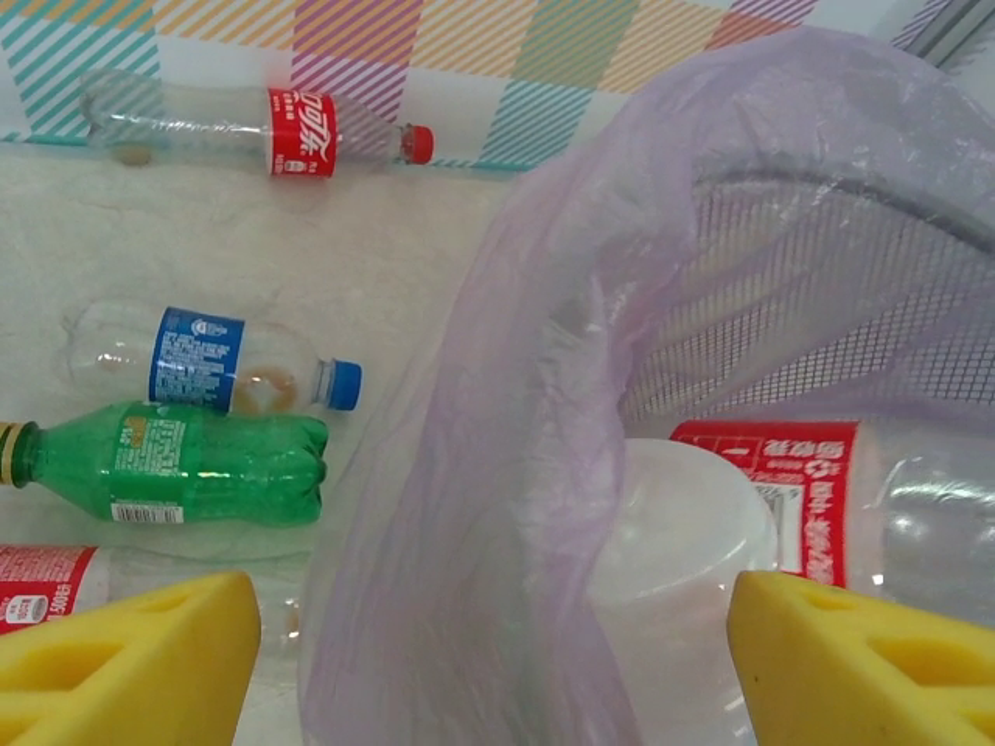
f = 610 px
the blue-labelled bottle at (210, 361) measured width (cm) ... 4.9
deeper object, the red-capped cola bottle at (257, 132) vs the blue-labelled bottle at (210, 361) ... red-capped cola bottle
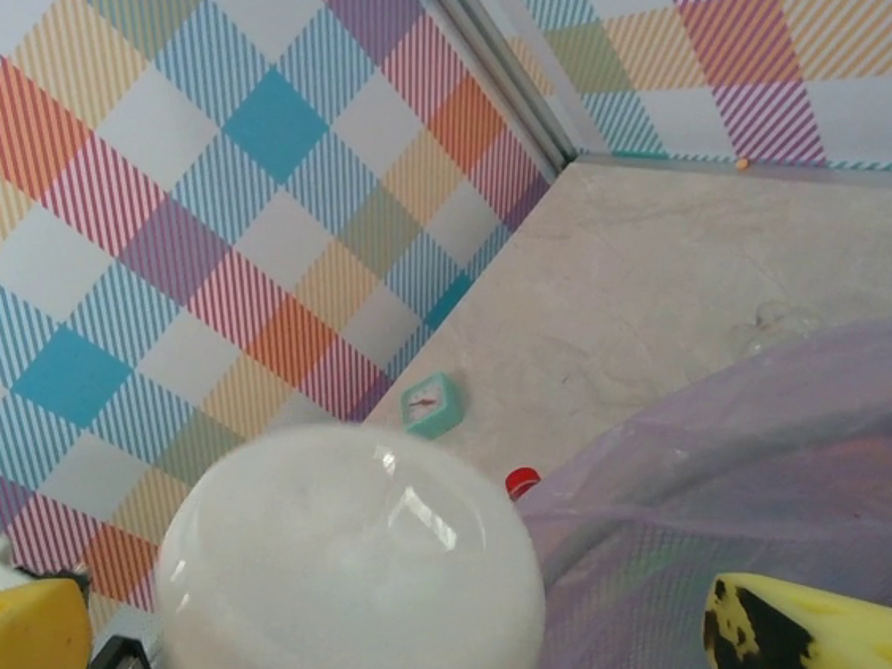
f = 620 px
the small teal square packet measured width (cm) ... 7.5
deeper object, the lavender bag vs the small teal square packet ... small teal square packet
